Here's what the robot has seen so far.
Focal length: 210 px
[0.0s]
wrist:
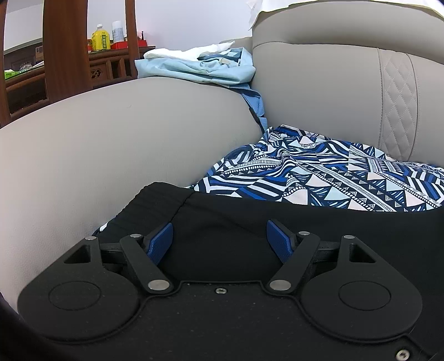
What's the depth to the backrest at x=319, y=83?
391 millimeters
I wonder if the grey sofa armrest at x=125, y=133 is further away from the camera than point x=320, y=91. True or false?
false
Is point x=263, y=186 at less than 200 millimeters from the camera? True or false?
false
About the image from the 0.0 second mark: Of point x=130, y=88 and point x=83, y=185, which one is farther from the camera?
point x=130, y=88
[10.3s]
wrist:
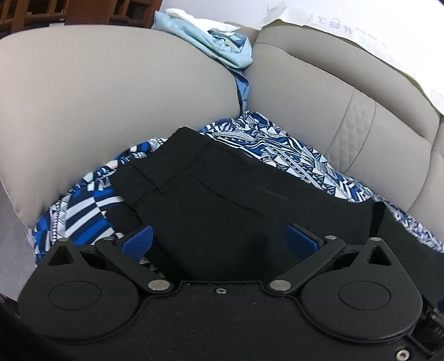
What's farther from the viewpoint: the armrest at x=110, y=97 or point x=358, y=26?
point x=358, y=26
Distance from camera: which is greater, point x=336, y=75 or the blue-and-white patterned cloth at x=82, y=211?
point x=336, y=75
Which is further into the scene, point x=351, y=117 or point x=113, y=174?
point x=351, y=117
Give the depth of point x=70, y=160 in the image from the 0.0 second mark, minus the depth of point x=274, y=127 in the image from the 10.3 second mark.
-361 millimeters
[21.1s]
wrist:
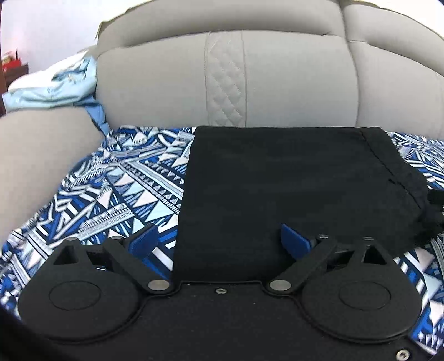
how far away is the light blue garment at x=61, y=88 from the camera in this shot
390 millimeters
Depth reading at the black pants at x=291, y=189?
212 millimeters
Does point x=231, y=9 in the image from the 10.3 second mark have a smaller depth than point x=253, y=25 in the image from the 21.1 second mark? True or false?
false
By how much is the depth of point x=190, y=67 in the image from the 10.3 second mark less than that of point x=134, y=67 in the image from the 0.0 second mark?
139 millimeters
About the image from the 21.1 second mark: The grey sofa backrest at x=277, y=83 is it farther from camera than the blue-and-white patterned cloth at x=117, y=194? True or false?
true
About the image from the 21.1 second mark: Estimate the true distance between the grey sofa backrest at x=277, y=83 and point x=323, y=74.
122 millimeters
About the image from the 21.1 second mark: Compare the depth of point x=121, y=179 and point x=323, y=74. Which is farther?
point x=323, y=74
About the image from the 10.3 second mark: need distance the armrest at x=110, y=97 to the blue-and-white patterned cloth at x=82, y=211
143 millimeters
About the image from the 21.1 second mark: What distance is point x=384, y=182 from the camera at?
195 millimeters
